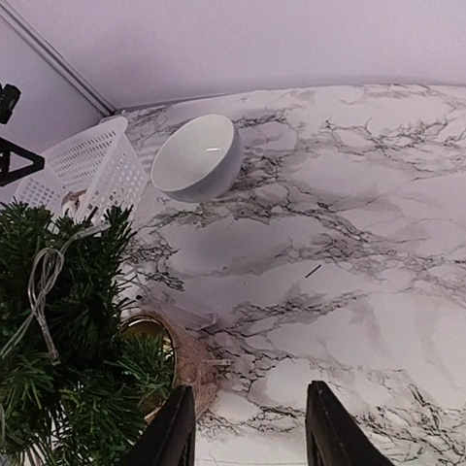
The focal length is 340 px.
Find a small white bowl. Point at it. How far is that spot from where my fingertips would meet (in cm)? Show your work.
Where the fingertips would meet: at (250, 399), depth ≈ 9.4 cm
Small white bowl: at (207, 148), depth ≈ 41.9 cm
Forward = object depth − fingertip depth = 41.9 − 9.4 = 32.5 cm
Right of the fingertips ≈ -5.2 cm
Down from the fingertips ≈ -15.7 cm
Straight-line distance = √(forward² + right² + down²) = √(32.5² + (-5.2)² + (-15.7)²) = 36.5 cm
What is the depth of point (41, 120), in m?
0.695
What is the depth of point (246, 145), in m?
0.442
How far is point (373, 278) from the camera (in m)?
0.274
